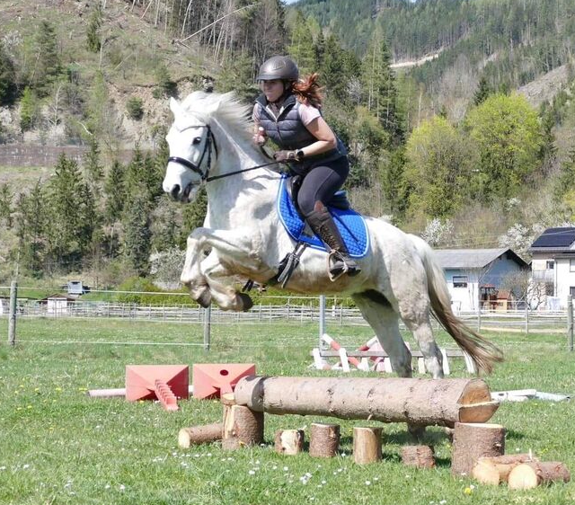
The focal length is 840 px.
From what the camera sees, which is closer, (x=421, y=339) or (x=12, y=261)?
(x=421, y=339)

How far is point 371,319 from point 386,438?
1.30 meters

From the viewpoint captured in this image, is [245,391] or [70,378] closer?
[245,391]

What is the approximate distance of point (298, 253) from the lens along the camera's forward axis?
7535mm

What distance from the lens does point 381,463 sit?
21.0ft

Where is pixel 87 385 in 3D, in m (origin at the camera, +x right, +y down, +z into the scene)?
(-2.88, 1.92, 12.09)

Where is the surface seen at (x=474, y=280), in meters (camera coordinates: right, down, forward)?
(14.60, 2.21, 65.37)

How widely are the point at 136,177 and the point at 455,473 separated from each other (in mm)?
73515

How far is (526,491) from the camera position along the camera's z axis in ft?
17.7

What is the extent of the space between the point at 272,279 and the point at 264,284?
0.52 ft

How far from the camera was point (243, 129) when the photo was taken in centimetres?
791

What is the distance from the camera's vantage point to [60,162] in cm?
7900

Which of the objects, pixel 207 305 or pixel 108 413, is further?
pixel 108 413

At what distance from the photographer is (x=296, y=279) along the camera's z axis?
24.9 feet

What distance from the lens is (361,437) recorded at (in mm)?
6491

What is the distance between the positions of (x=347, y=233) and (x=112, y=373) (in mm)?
7396

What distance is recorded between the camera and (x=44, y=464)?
6280 mm

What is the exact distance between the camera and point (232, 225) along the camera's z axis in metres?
7.39

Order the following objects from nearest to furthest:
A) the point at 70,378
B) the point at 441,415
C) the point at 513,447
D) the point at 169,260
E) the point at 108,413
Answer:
the point at 441,415
the point at 513,447
the point at 108,413
the point at 70,378
the point at 169,260

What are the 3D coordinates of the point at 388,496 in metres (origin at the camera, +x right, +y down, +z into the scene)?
(0.65, 1.57, 5.38)

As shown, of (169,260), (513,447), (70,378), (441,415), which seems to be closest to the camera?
(441,415)

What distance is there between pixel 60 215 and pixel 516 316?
153 feet

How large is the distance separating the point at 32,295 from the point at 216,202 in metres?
54.6
